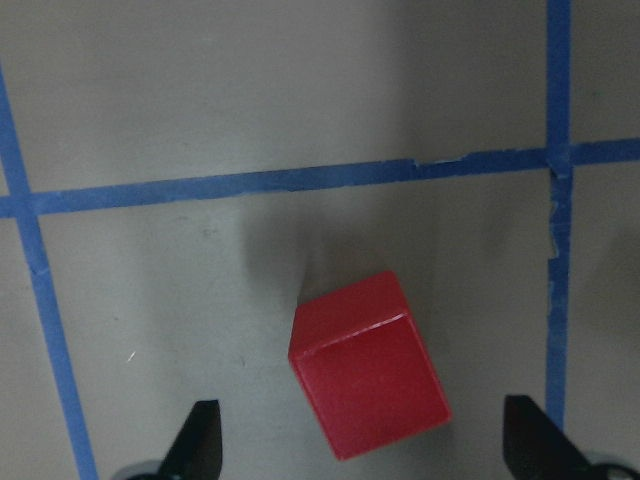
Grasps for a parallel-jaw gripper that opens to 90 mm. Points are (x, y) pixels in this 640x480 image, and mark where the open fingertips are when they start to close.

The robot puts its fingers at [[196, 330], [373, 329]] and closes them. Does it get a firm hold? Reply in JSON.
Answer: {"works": false, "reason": "finger_hits_object"}

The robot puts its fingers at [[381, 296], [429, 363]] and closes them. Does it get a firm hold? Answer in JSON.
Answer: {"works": false, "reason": "too_narrow"}

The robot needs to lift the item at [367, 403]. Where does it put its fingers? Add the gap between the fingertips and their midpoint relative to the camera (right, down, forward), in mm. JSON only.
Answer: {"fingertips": [[289, 378], [444, 321]], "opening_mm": 71, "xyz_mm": [18, 48, 198]}

